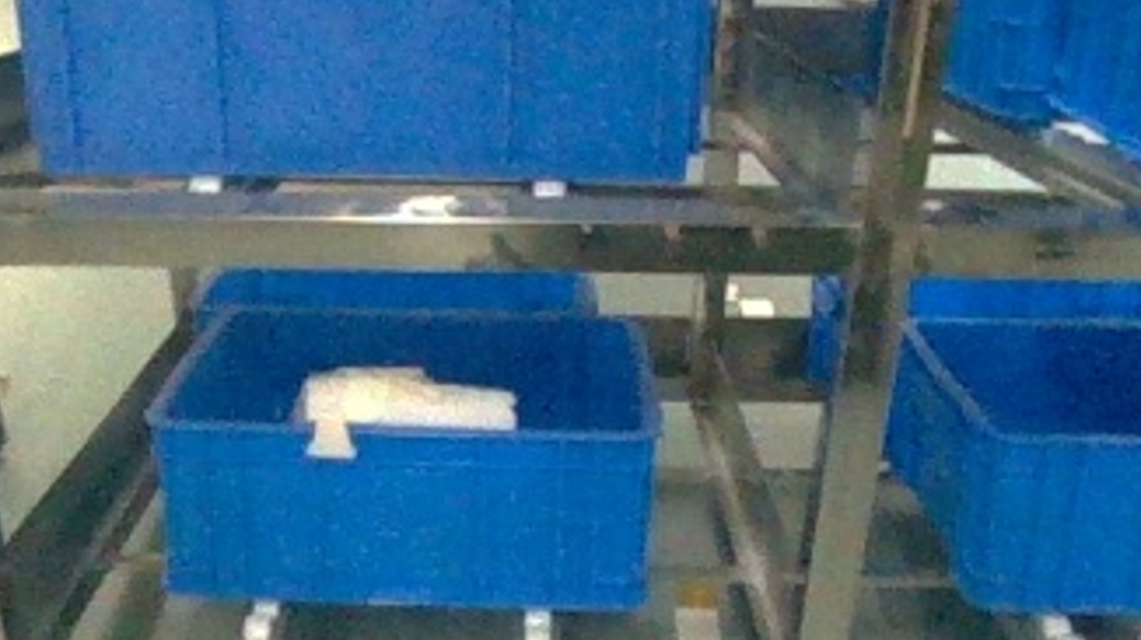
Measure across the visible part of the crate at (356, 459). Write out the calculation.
Physical span ≈ 40.2 cm
Edge pixels: (158, 456), (651, 464)
Span in pixels = √((651 − 158)² + (464 − 456)²) = 493 px
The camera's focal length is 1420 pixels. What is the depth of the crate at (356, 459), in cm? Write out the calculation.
Depth = focal length × physical span ÷ span in pixels = 1420 × 40.2 ÷ 493 = 115.8 cm
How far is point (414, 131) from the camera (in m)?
0.944
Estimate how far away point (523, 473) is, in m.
1.153
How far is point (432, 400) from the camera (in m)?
1.164
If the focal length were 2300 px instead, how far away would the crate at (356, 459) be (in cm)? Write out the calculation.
Depth = focal length × physical span ÷ span in pixels = 2300 × 40.2 ÷ 493 = 187.5 cm
